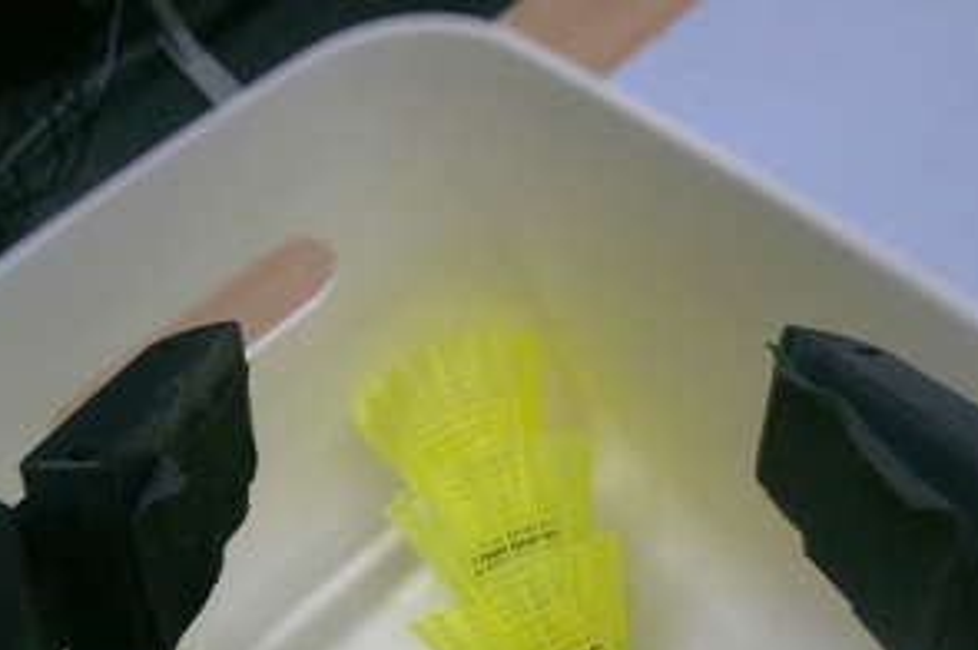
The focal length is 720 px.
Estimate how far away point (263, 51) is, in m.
1.516
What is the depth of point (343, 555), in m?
0.252
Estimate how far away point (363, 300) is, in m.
0.206
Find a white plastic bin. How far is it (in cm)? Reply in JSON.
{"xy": [508, 203], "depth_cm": 18.0}
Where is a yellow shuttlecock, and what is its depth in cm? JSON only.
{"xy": [455, 399], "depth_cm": 21.8}
